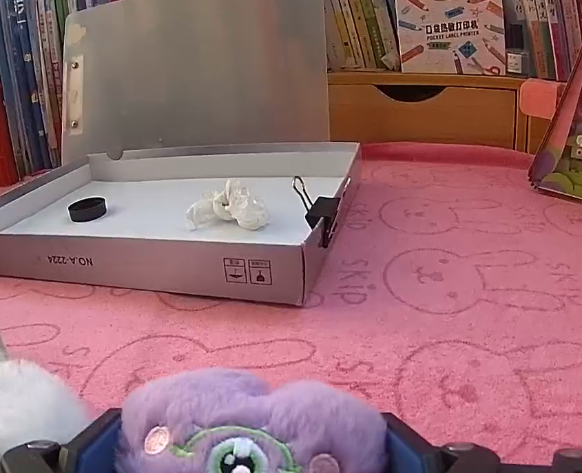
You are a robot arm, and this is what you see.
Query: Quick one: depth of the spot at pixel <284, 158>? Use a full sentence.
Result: The z-distance from the camera to the spot at pixel <284, 158> is 18.8 inches.
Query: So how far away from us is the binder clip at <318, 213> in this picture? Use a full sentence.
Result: Along the camera's viewing axis, the binder clip at <318, 213> is 11.8 inches out.
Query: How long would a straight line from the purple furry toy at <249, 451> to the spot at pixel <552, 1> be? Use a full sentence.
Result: The actual distance between the purple furry toy at <249, 451> and the spot at pixel <552, 1> is close to 22.3 inches.
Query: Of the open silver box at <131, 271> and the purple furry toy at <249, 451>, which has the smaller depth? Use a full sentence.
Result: Of the open silver box at <131, 271> and the purple furry toy at <249, 451>, the lower depth value goes to the purple furry toy.
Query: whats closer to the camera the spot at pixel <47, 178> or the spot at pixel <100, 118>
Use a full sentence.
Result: In the comparison between the spot at pixel <47, 178> and the spot at pixel <100, 118>, the closer to the camera is the spot at pixel <47, 178>.
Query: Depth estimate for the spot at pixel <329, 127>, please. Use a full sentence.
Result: Relative to the camera, the spot at pixel <329, 127> sits at a depth of 20.1 inches.
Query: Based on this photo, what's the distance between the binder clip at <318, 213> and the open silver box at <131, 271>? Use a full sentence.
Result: The real-world distance between the binder clip at <318, 213> and the open silver box at <131, 271> is approximately 4.5 inches.
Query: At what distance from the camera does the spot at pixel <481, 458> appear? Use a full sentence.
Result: The camera is separated from the spot at pixel <481, 458> by 3.4 inches.
